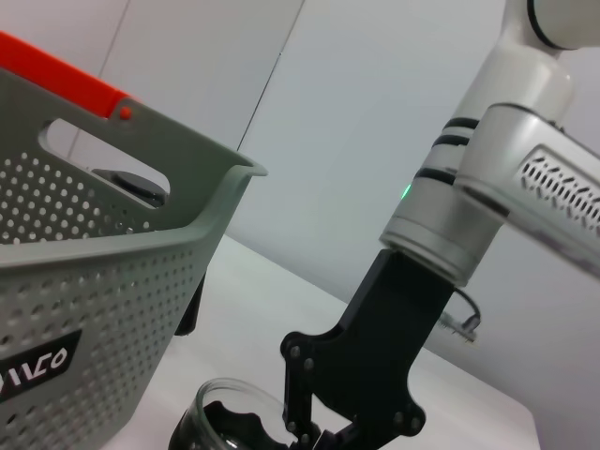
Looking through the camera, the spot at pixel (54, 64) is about 41.5 cm away.
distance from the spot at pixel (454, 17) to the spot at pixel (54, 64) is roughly 64.3 cm
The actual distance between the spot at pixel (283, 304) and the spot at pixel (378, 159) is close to 30.3 cm.
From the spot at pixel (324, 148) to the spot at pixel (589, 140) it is 38.7 cm.
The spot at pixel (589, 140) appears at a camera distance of 82.7 cm.
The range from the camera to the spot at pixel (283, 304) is 74.9 cm.
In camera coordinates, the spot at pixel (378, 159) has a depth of 91.0 cm.
